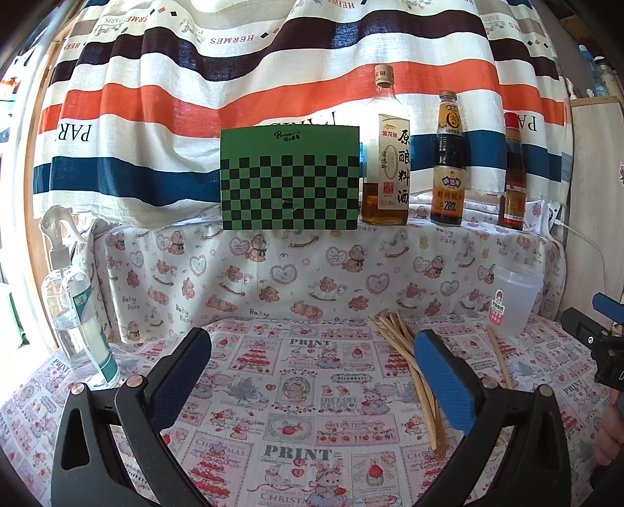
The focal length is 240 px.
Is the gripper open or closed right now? The gripper is open.
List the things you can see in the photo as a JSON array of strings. ["black gripper jaws with blue pads", "printed tablecloth", "wooden sticks", "translucent plastic cup", "clear spray bottle", "green and black checkered box", "glass bottle of amber liquid", "dark bottle with a yellow label", "bottle with a red cap", "striped curtain", "white cable", "part of a hand"]
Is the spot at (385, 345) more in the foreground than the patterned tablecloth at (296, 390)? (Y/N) N.
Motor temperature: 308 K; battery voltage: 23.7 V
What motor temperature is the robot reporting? The motor temperature is 308 K.
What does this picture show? A robot gripper is over a table covered with a printed cloth, with wooden sticks, a plastic cup, several bottles and a green checkered box in front of a striped curtain.
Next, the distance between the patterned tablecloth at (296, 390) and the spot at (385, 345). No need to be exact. That's roughly 136 millimetres.
